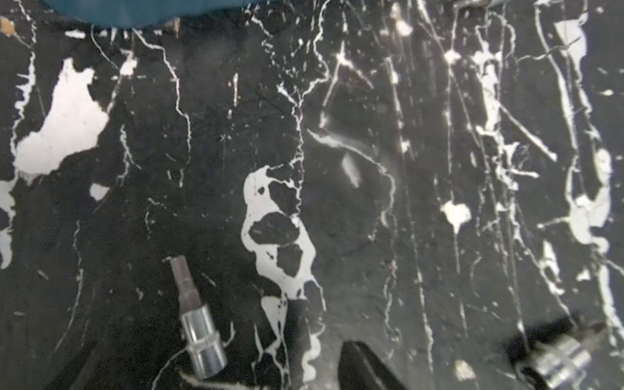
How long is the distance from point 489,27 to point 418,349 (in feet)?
0.424

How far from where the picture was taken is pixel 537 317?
155mm

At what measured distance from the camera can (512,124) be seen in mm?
164

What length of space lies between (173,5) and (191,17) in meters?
0.021

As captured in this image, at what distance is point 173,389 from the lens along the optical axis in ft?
0.352

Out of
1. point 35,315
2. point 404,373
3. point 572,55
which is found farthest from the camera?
point 572,55

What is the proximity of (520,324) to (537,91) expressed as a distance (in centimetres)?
8.9

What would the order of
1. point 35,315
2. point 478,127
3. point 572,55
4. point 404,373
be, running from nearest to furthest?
point 35,315 < point 404,373 < point 478,127 < point 572,55

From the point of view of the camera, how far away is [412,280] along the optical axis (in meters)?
0.140

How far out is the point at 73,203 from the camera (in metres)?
0.101

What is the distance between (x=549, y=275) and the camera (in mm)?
160

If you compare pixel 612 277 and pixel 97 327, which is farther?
pixel 612 277

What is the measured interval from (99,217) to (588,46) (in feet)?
0.714

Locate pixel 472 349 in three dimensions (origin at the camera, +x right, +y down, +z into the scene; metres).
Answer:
(0.054, 0.050, 0.145)

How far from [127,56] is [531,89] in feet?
0.549

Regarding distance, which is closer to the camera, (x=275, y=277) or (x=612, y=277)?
(x=275, y=277)

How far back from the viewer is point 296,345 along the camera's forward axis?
0.123 m

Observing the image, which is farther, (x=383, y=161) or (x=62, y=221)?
(x=383, y=161)

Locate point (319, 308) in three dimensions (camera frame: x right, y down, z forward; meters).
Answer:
(0.001, 0.036, 0.127)

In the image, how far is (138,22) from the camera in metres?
0.104

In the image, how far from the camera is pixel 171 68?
0.118 m

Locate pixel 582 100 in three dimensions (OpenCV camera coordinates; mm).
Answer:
(112, -39, 178)

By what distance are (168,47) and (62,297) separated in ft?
0.293
